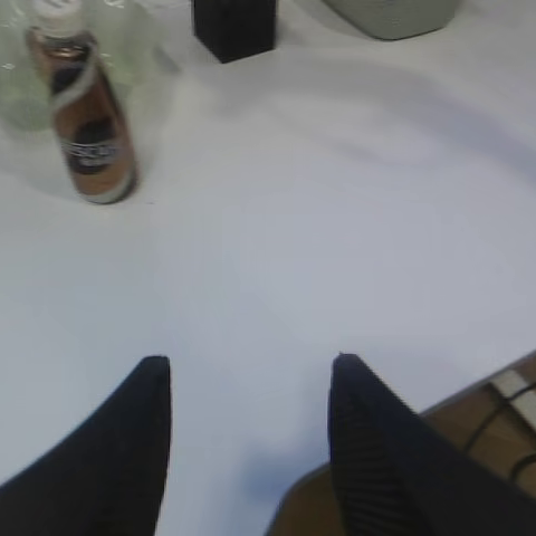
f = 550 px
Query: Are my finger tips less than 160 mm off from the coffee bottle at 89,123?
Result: No.
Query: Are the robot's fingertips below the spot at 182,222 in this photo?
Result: Yes.
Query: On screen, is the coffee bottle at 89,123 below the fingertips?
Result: No.
